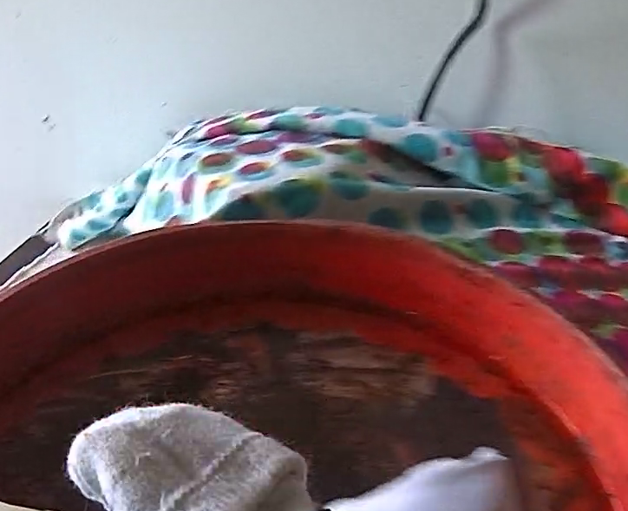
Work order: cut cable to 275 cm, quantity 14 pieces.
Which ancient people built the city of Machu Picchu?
The Inca
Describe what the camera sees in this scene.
A round red object with a raised rim and a dark, worn surface fills the lower part of the view. Behind it, a colourful piece of fabric lies bunched up against a pale wall, with a dark cable hanging above it. Two cloth-like shapes, one grey and fuzzy and one whitish, show at the bottom edge.
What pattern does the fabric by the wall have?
It has multicoloured dots on a light background.
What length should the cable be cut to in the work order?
The cable should be cut to 275 cm.
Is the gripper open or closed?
It looks open
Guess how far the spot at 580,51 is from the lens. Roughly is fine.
338 mm.
